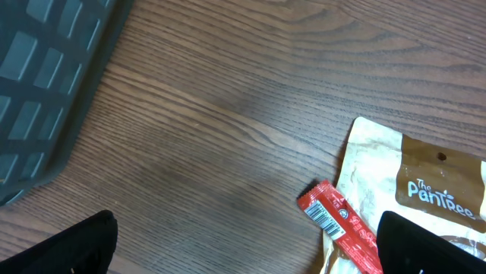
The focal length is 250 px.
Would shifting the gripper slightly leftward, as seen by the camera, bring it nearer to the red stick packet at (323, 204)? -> no
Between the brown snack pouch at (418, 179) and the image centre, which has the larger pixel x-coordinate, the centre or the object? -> the object
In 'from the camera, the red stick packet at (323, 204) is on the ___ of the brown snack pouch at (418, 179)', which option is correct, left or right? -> left
